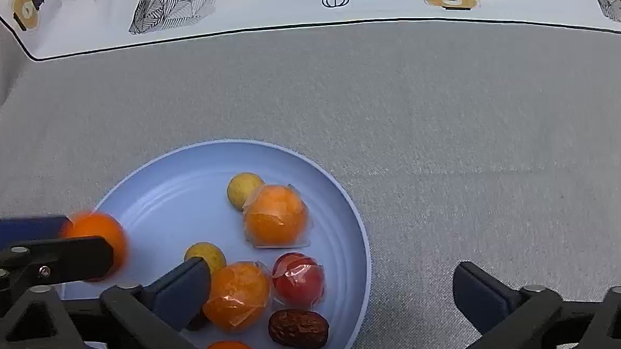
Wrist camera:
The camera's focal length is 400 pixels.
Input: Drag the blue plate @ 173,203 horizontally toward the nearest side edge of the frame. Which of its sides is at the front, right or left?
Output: left
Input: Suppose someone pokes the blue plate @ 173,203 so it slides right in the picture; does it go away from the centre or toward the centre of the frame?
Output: toward the centre
